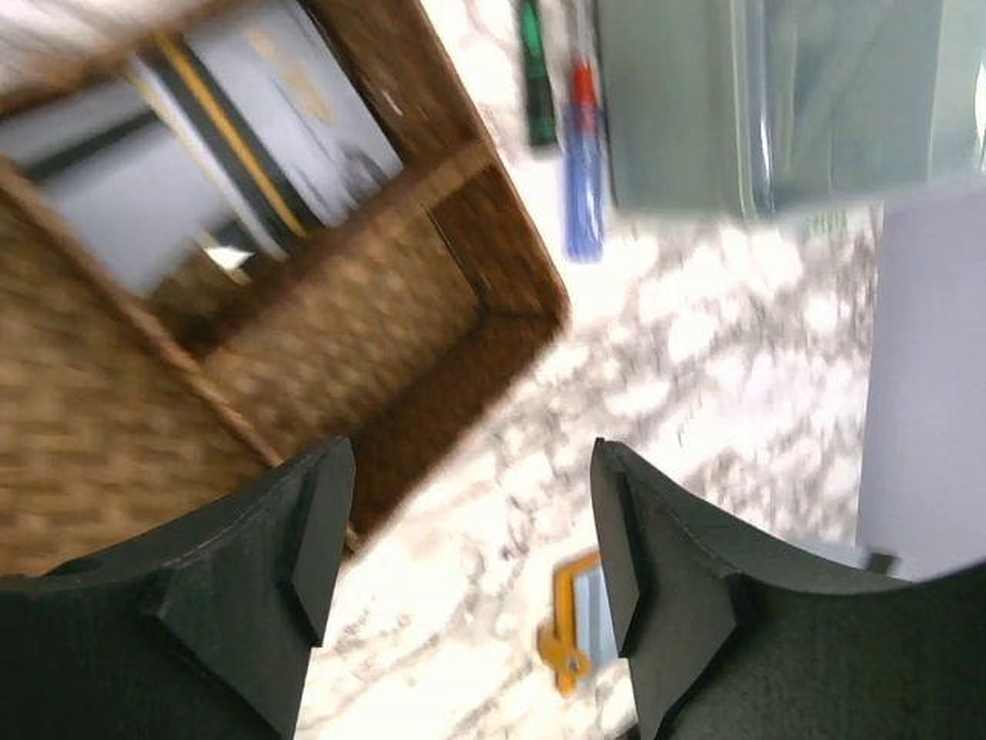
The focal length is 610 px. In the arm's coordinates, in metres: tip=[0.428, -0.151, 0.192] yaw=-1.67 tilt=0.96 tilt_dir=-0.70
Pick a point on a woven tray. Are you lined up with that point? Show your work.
Woven tray: pixel (381, 338)
Going straight down, the gripper lands at: (251, 381)
Error right in the picture ~ 0.070 m
Error up in the picture ~ 0.018 m
Picture right, in the arm's axes = (cos(yaw), sin(yaw)) = (cos(-1.67), sin(-1.67)) = (-0.099, -0.995)
Picture up, in the arm's axes = (-sin(yaw), cos(yaw)) = (0.995, -0.099)
Move = error right * picture right + error up * picture up = 0.070 * (-0.099, -0.995) + 0.018 * (0.995, -0.099) = (0.011, -0.071) m
New position = tip + move = (0.428, -0.151) + (0.011, -0.071) = (0.439, -0.222) m
Distance to move = sqrt(0.011**2 + (-0.071)**2) = 0.072 m
Lined up (within 0.02 m)? 0.072 >= 0.02, so no
